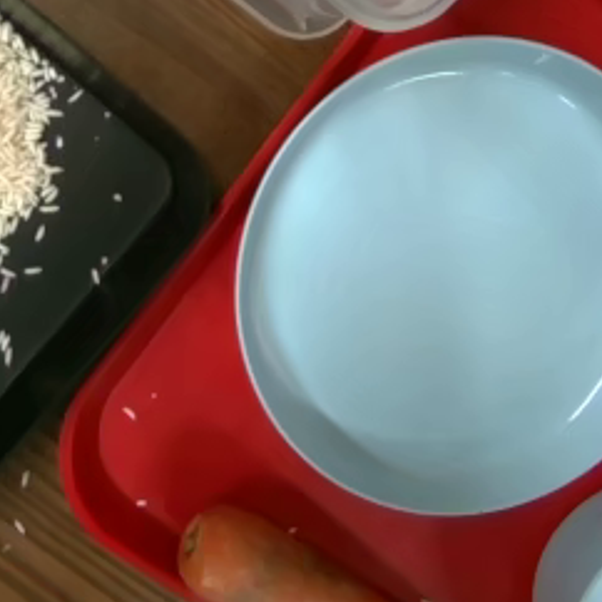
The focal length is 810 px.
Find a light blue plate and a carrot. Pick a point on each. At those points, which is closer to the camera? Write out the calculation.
Light blue plate: at (468, 247), depth ≈ 32.4 cm
Carrot: at (250, 568), depth ≈ 29.4 cm
Compare the depths: 29.4 < 32.4
Closer: carrot
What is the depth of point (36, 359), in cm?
30.9
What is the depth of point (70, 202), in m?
0.303
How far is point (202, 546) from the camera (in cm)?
29.6
